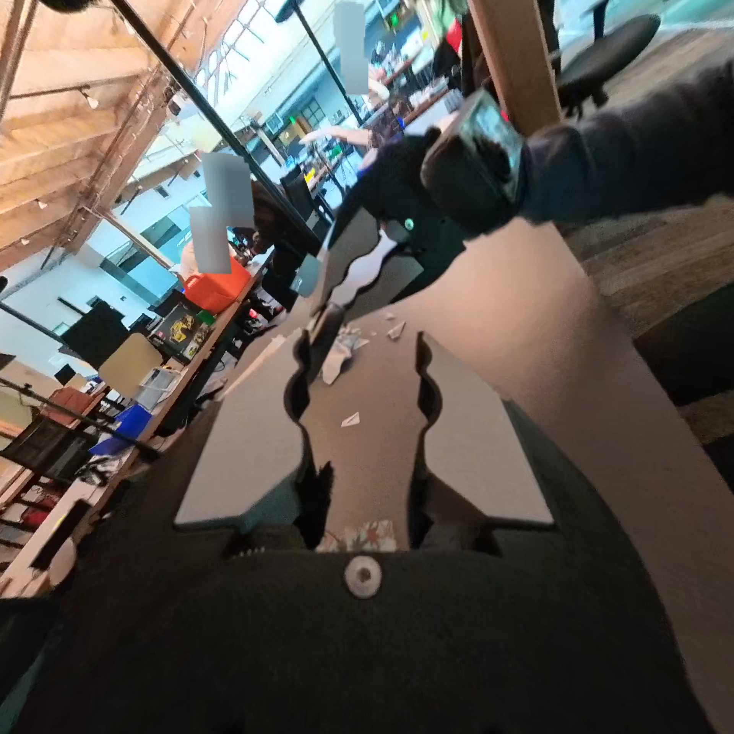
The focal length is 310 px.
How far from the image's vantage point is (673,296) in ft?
3.614

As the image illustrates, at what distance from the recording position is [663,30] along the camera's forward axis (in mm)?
2462

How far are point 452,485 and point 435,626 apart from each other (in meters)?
0.028

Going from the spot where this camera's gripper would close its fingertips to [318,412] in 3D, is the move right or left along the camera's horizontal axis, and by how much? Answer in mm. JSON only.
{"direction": "left", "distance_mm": 72}

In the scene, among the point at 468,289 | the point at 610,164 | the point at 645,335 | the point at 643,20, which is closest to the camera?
the point at 610,164

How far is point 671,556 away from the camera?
16.4 cm

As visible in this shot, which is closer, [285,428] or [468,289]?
[285,428]

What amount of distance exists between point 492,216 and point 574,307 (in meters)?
0.219

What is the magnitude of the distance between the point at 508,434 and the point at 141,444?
1.855 m

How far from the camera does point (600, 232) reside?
149.8 centimetres

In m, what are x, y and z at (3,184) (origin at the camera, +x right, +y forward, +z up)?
(-5.426, 4.598, 2.720)

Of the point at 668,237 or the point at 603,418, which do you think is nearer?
the point at 603,418

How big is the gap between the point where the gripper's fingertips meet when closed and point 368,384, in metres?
0.274

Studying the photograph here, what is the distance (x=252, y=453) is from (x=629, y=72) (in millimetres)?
3792

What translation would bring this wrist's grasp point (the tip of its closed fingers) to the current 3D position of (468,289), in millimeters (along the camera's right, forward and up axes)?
(139, 270, 91)

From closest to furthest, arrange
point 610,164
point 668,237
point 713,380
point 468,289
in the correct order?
point 610,164, point 713,380, point 468,289, point 668,237

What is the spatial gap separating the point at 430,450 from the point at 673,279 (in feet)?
5.166

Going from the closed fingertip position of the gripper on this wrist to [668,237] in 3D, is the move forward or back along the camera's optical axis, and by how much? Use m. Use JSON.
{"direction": "forward", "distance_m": 1.111}

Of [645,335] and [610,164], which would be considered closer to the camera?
[610,164]

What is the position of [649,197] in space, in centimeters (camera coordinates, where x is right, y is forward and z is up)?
(20.7, 22.6, 12.4)

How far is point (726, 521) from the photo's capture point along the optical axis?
0.527 ft

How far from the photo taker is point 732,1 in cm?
211.1

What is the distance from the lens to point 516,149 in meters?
0.149

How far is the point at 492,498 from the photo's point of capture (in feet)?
0.218

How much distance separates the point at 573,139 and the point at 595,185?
3.6 centimetres

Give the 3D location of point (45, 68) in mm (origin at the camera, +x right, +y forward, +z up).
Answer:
(-3549, 3397, 3291)

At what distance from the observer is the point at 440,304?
0.439 m
